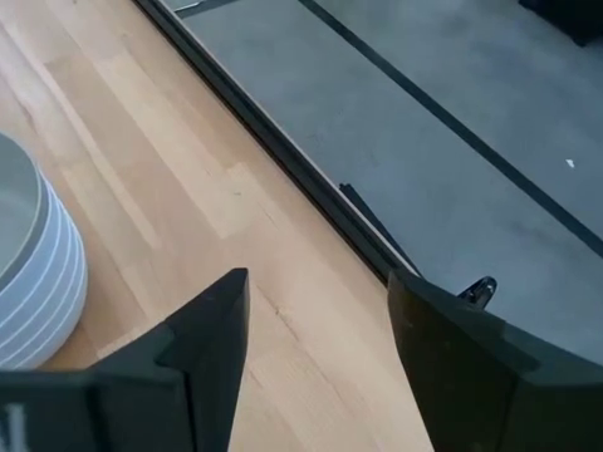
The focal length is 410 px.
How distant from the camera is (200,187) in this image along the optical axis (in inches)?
15.85

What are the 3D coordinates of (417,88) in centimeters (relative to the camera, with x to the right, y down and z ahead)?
(52.1, -62.2, 187.9)

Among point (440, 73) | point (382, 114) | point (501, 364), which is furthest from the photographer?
point (440, 73)

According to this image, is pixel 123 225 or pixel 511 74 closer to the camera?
pixel 123 225

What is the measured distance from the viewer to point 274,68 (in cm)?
178.6

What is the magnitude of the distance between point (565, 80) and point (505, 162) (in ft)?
2.409

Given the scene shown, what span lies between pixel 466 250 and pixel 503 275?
0.475 ft

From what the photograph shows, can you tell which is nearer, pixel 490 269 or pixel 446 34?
pixel 490 269

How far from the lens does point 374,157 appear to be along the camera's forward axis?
5.361 ft

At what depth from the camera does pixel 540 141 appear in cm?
183.5

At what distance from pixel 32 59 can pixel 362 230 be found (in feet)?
1.384

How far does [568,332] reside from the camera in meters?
1.396

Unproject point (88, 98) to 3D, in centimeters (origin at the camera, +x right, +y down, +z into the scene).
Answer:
(-23.6, -14.1, 43.3)

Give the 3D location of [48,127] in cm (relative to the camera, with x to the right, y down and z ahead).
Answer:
(-26.5, -10.3, 40.5)

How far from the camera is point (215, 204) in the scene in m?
0.396

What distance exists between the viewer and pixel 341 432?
0.318 m

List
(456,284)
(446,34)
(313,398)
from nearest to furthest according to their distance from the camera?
(313,398) < (456,284) < (446,34)

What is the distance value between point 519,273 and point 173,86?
4.606 feet

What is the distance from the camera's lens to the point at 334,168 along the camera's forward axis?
157.5 centimetres

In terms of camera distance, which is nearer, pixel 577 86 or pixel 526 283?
pixel 526 283

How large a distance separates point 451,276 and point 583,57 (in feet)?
5.334

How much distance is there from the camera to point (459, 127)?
1.796 m

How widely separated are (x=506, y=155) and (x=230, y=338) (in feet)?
6.280
